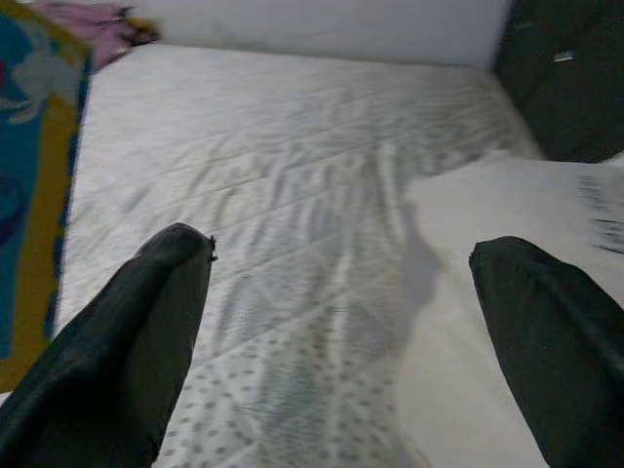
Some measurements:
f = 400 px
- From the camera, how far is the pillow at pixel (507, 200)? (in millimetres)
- Close to 425 mm.
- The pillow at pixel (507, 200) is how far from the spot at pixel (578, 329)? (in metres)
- Straight line: 0.40 m.
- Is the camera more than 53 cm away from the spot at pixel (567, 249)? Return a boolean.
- False
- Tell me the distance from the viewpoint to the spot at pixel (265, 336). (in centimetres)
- Close to 47 cm.
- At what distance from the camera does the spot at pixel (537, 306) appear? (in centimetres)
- About 7 cm from the camera.
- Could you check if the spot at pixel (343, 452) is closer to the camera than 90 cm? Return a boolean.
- True
